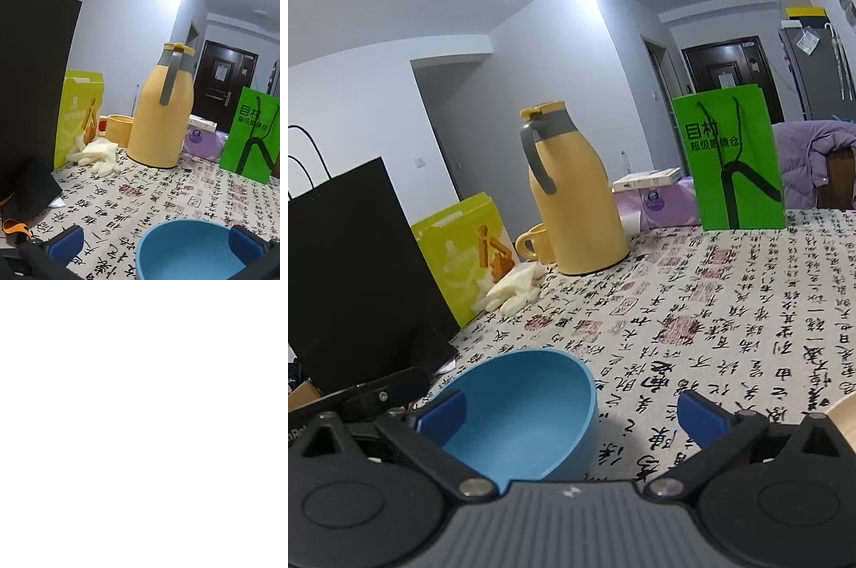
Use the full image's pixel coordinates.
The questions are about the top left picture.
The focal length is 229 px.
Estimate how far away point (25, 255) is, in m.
0.079
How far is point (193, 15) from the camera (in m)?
3.193
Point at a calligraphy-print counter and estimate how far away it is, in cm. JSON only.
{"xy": [219, 199], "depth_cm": 51.0}
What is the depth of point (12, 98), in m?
0.260
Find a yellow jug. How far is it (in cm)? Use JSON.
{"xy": [162, 114], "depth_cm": 53.8}
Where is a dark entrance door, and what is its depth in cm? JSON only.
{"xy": [222, 90], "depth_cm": 475.9}
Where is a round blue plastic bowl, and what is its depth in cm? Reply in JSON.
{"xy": [185, 258], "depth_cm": 26.4}
